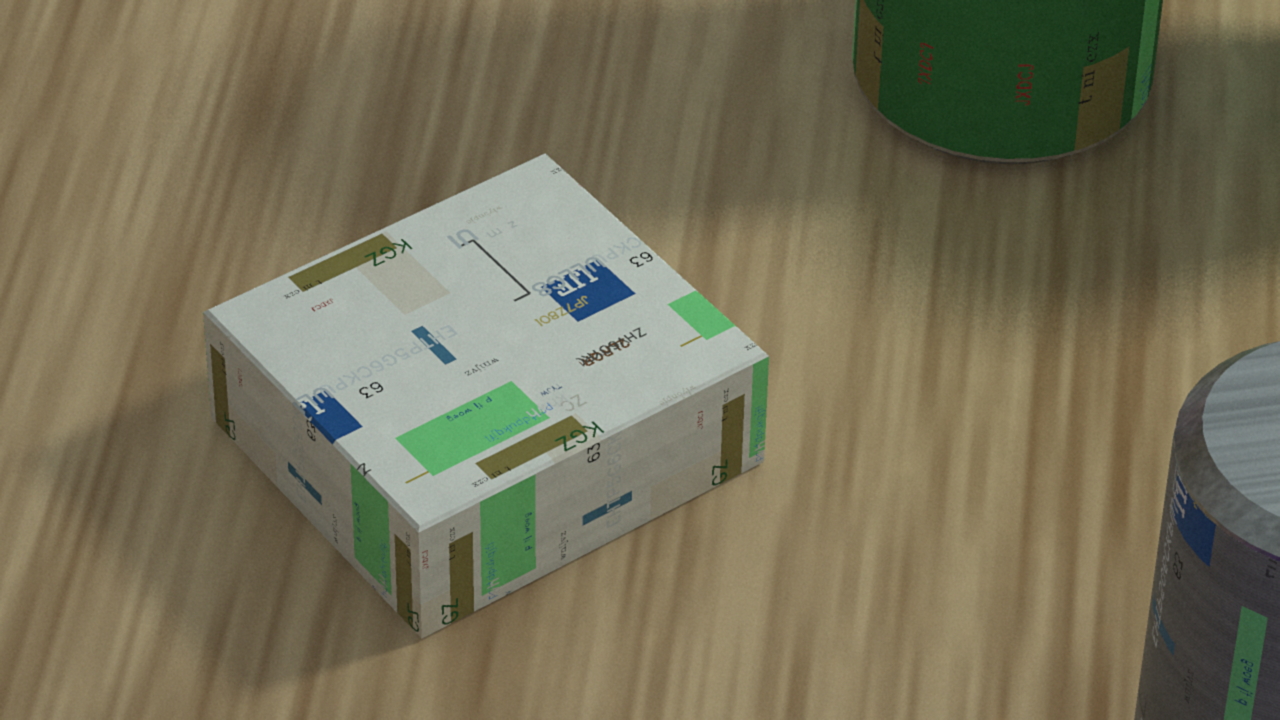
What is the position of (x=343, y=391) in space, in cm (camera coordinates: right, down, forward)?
(-5.7, 0.6, 82.4)

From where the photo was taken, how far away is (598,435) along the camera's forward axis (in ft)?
2.678

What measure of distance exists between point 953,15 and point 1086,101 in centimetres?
3.8

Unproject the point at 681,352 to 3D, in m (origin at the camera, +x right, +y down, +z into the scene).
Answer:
(0.008, -0.001, 0.833)

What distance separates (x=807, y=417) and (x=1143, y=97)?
12.0 centimetres

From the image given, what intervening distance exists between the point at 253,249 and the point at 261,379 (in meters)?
0.074

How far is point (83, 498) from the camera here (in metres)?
0.845

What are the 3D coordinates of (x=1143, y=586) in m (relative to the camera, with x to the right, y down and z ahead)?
(0.098, 0.044, 0.831)

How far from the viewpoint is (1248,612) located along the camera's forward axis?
0.667 meters

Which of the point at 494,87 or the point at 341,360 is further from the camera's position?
the point at 494,87

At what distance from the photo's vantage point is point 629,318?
0.840 metres

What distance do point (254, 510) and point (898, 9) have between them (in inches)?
6.98

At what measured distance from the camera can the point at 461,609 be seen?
0.820 metres

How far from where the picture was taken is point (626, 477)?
82.8 cm

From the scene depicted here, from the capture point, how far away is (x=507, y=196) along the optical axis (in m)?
0.866

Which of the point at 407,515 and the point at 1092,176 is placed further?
the point at 1092,176

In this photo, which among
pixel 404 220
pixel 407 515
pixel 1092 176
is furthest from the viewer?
pixel 1092 176

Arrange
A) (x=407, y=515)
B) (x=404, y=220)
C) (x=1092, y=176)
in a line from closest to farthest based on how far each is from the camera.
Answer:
(x=407, y=515), (x=404, y=220), (x=1092, y=176)

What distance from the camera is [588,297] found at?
0.845 m

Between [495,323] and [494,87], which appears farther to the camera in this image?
[494,87]

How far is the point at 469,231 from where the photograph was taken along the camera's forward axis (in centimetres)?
85.8

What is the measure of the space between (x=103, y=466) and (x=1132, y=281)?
0.217 metres

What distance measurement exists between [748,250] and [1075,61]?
3.13 inches
